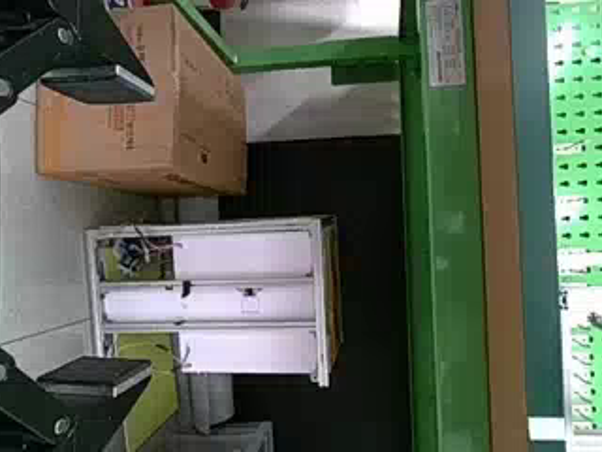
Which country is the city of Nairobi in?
Kenya

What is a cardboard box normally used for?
Storing or shipping things

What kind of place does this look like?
A workshop or lab

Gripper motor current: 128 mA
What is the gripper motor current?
128 mA

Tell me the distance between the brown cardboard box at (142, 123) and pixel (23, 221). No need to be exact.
approx. 11 in

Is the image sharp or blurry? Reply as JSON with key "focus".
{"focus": "blurry"}

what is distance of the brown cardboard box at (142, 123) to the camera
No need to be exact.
approx. 31 in

